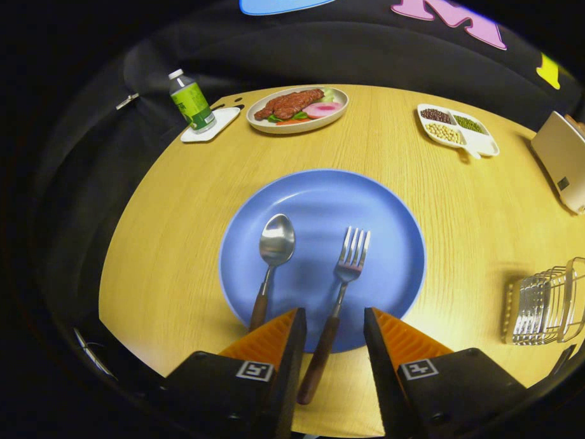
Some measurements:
Please tell me the depth of the pale wooden worktop near <484, 216> as seen from the camera. Answer in cm. -> 18.5 cm.
Please tell me the depth of the white coaster near <224, 121> as seen from the camera. Answer in cm. -> 45.1 cm.
Please tell me the depth of point <464, 114> as seen from the camera. Answer in cm. -> 28.3 cm.
Please tell me the depth of point <272, 313> as seen from the camera. Answer in cm. -> 19.1 cm.
Please tell me the depth of the spoon near <273, 257> as seen from the camera. Answer in cm. -> 21.7 cm.
Please tell me the depth of the fork near <344, 273> as seen from the camera. Answer in cm. -> 19.5 cm.
